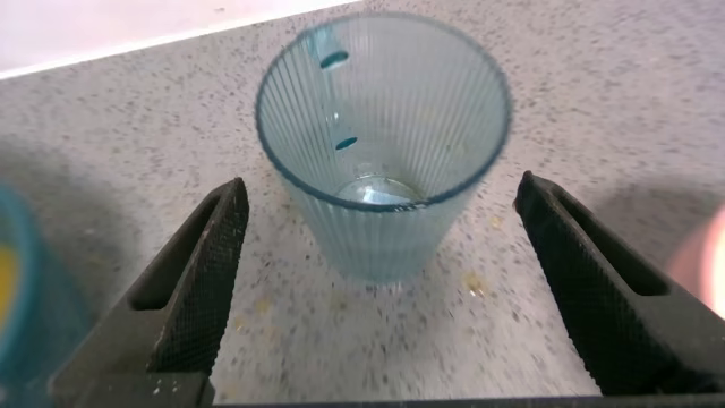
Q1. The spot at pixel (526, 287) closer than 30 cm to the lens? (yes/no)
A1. yes

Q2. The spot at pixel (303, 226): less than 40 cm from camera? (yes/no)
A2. yes

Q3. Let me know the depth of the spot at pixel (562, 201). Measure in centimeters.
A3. The spot at pixel (562, 201) is at a depth of 10.2 cm.

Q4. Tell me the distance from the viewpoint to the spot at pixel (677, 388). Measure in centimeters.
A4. The image puts the spot at pixel (677, 388) at a depth of 6.4 cm.

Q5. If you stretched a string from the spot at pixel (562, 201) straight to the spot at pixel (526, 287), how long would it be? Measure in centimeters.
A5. Between the spot at pixel (562, 201) and the spot at pixel (526, 287), the distance is 10.8 cm.

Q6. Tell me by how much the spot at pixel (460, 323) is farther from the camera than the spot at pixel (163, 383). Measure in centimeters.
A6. The range offset of the spot at pixel (460, 323) beyond the spot at pixel (163, 383) is 12.7 cm.

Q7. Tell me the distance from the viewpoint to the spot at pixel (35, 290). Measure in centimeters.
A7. The depth of the spot at pixel (35, 290) is 12.5 cm.

